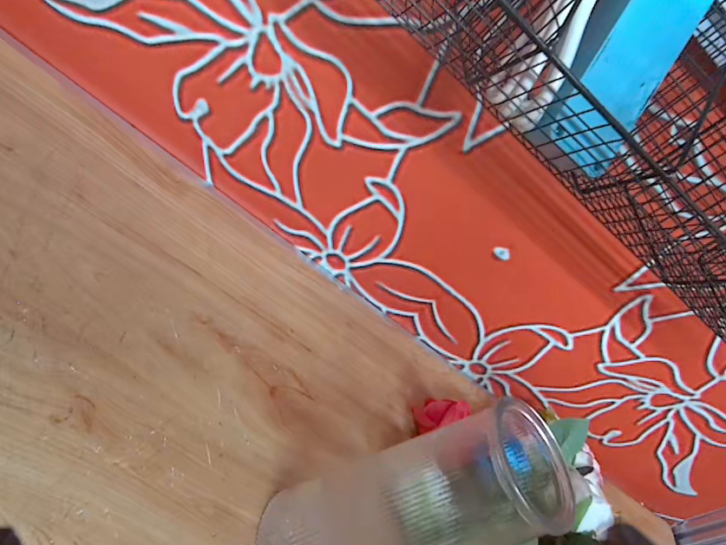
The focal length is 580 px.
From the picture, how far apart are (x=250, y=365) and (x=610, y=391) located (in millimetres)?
483

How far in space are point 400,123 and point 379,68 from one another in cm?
5.4

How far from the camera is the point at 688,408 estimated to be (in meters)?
0.773

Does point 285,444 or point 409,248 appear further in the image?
point 409,248

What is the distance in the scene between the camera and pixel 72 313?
1.288ft

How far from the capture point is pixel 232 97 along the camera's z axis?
0.519m

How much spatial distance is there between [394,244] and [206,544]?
0.337 meters

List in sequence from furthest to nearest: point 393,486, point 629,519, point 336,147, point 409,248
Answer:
point 629,519 > point 409,248 > point 336,147 > point 393,486

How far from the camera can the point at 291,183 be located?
58.1cm

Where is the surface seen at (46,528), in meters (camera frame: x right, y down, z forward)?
(-0.179, 0.134, 0.324)

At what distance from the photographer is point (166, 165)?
527mm

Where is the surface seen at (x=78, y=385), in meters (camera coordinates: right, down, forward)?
(-0.188, 0.068, 0.373)

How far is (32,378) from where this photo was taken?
0.354 m

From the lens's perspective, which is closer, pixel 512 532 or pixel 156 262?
pixel 512 532

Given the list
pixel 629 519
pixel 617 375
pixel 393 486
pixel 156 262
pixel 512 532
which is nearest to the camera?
pixel 512 532

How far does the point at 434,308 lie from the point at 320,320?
0.531 ft

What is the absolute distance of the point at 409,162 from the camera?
56.1 centimetres

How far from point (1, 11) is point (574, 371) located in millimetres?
709

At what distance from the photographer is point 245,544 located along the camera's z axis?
41.0cm

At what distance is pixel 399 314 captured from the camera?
27.33 inches

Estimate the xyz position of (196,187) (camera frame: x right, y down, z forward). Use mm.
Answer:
(-161, -78, 542)

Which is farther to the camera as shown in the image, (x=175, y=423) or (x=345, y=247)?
(x=345, y=247)

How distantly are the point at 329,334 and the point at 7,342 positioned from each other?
0.296m
